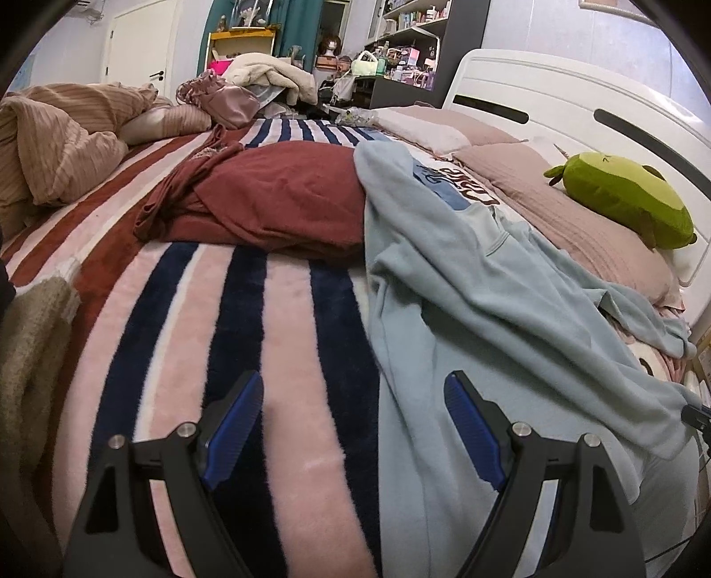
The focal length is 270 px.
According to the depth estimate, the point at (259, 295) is 0.189 meters from the camera.
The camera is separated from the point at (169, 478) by 0.047 meters.
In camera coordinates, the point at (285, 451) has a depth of 0.112 meters.
